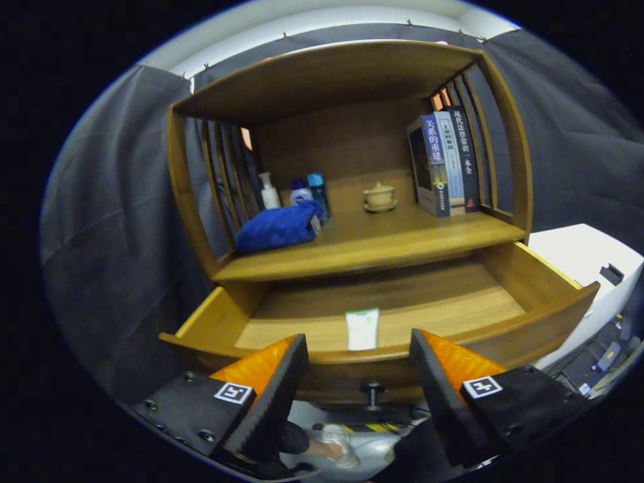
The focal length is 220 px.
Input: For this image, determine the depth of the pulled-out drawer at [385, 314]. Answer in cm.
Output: 35.8 centimetres
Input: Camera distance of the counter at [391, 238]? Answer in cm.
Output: 38.7 centimetres
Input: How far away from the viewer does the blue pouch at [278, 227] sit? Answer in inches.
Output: 18.7 inches
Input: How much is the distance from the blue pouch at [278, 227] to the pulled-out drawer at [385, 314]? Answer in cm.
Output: 30.1 centimetres
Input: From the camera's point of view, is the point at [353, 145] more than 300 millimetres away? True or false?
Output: True
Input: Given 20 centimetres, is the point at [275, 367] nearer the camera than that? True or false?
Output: True
